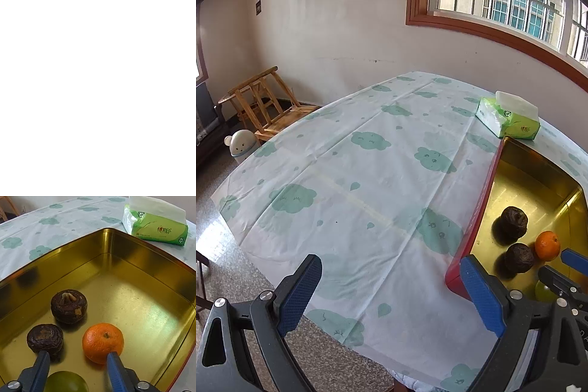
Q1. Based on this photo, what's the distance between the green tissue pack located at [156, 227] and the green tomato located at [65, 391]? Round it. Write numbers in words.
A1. Thirty-two centimetres

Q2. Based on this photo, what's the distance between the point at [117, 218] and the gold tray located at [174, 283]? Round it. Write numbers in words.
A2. Twenty-eight centimetres

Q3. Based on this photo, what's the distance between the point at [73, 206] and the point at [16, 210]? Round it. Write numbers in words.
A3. One hundred two centimetres

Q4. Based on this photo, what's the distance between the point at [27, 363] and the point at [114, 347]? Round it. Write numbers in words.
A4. Nine centimetres

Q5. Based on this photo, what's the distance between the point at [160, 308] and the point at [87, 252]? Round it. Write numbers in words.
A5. Thirteen centimetres

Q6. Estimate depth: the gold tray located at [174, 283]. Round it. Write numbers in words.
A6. Twenty-one centimetres

